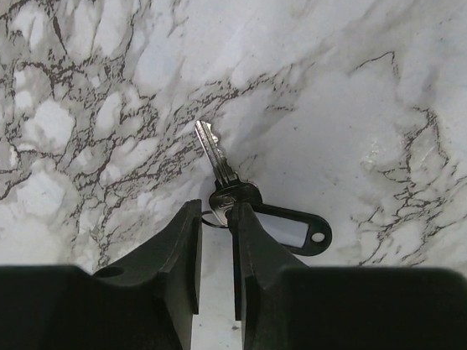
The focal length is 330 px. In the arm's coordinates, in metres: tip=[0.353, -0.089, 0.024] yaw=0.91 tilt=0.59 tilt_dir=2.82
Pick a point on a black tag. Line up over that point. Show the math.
Black tag: at (289, 230)
Where the gripper would land: (222, 205)
Error right in the picture ~ 0.032 m
Error up in the picture ~ -0.010 m
Picture right, in the arm's axes = (cos(yaw), sin(yaw)) = (cos(0.91), sin(0.91)) = (0.614, 0.790)
Picture up, in the arm's axes = (-sin(yaw), cos(yaw)) = (-0.790, 0.614)
Move = error right * picture right + error up * picture up = 0.032 * (0.614, 0.790) + (-0.010) * (-0.790, 0.614) = (0.028, 0.019) m
Goal = tip + move = (0.353, -0.089) + (0.028, 0.019) = (0.381, -0.070) m
Distance to move = sqrt(0.028**2 + 0.019**2) = 0.034 m
Already lined up (within 0.02 m)? 0.034 >= 0.02, so no
